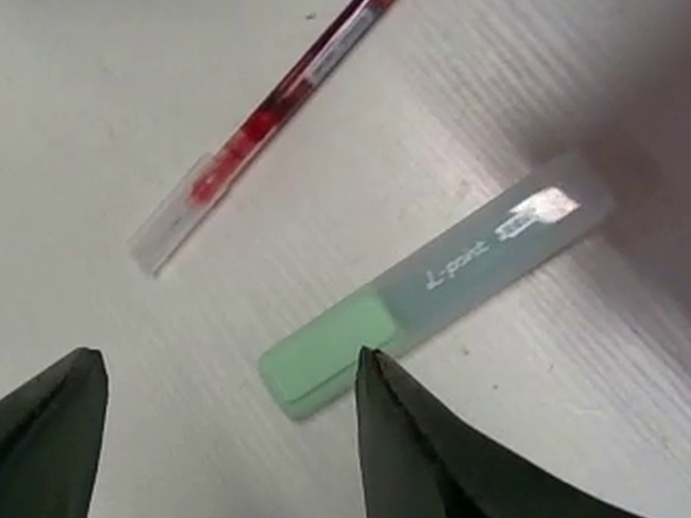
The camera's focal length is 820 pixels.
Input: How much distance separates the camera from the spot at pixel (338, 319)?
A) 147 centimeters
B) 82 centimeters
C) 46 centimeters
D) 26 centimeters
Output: D) 26 centimeters
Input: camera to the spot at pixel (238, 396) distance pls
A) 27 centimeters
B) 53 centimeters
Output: A) 27 centimeters
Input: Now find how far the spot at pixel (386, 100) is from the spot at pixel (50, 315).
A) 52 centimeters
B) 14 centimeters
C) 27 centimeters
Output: B) 14 centimeters
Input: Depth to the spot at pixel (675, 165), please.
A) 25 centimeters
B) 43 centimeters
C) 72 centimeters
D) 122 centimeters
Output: A) 25 centimeters
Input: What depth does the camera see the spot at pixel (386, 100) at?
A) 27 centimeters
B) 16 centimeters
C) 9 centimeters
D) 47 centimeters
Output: A) 27 centimeters
